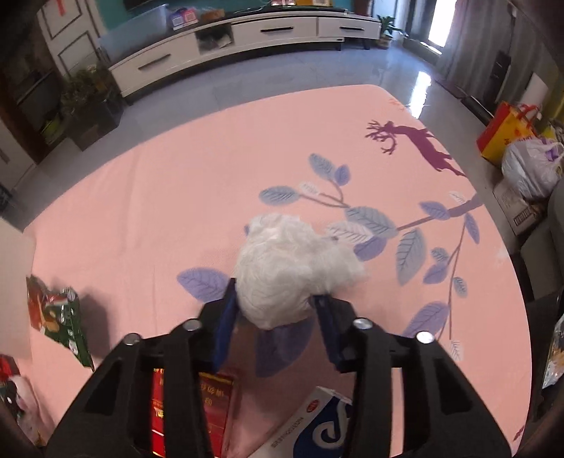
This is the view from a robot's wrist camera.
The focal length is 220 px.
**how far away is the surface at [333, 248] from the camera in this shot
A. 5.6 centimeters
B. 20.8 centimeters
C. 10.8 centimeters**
C. 10.8 centimeters

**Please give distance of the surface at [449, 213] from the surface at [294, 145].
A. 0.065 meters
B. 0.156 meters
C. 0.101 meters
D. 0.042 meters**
B. 0.156 meters

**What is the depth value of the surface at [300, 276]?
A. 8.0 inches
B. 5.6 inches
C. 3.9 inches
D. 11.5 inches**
C. 3.9 inches

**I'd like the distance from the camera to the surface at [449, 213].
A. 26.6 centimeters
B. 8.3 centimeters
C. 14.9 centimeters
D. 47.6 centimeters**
C. 14.9 centimeters

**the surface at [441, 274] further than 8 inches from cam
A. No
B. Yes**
A. No

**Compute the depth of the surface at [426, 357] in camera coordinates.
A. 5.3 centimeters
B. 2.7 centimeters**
A. 5.3 centimeters

